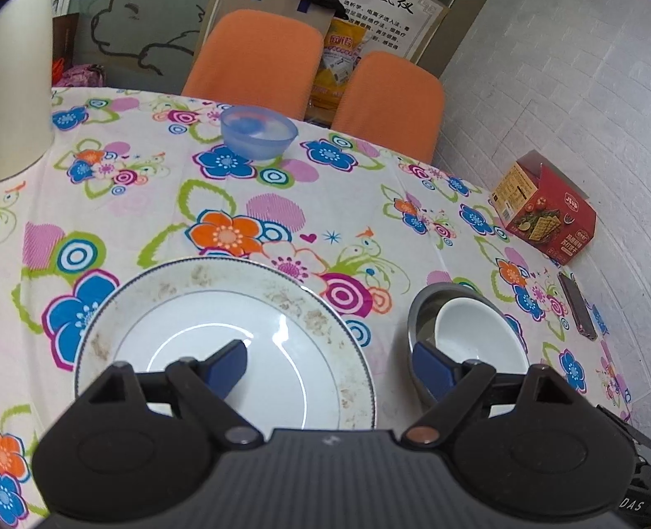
Question: I'd like to know the distance between the steel bowl located at (419, 321) and the large white plate located at (225, 326). Give it in centimetres.
Answer: 14.5

Question: how far away is the dark phone located at (577, 305) from the red cracker box located at (544, 207)
Give it in centimetres.
Answer: 20.8

Question: How far is the white bowl located at (473, 332) to point (532, 275), in centimetres?
Answer: 30.1

Question: I wonder if the dark phone located at (577, 305) is further away from the camera than the steel bowl located at (419, 321).
Answer: yes

Question: If I'm looking through this camera, how far away is the red cracker box located at (544, 207), in centimetres?
Answer: 48.3

Question: Point (316, 245) is how far from point (585, 238), in centimetres?
Answer: 62.1

Question: Are the camera and the white bowl located at (473, 332) separated by more than 36 cm?
Answer: no

